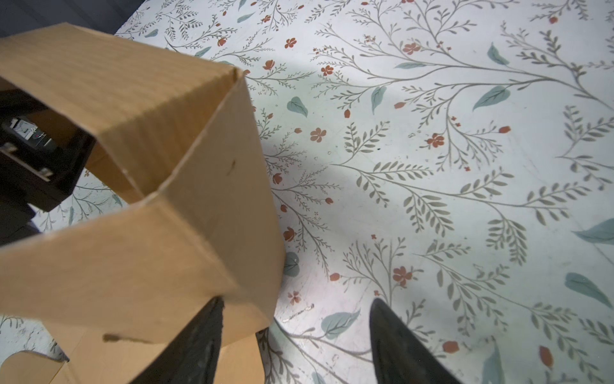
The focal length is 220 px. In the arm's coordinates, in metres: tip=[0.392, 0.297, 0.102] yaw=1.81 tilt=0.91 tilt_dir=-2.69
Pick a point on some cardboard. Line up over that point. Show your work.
Cardboard: pixel (158, 132)
Where the gripper would land: (322, 299)
Gap right in the picture ≈ -0.020 m
Gap up in the picture ≈ 0.044 m
Picture right, in the arm's axes = (cos(yaw), sin(yaw)) = (cos(1.81), sin(1.81)) = (-0.237, 0.972)
Picture up, in the arm's axes = (-sin(yaw), cos(yaw)) = (-0.972, -0.237)
Move = gap right × picture right + gap up × picture up = -0.020 × (-0.237, 0.972) + 0.044 × (-0.972, -0.237) = (-0.038, -0.030) m
Target = tip + move = (0.392, 0.297) + (-0.038, -0.030) = (0.354, 0.267) m
Length of the move = √((-0.038)² + (-0.030)²) = 0.048 m
Already lined up (within 0.02 m)? 0.048 ≥ 0.02, so no
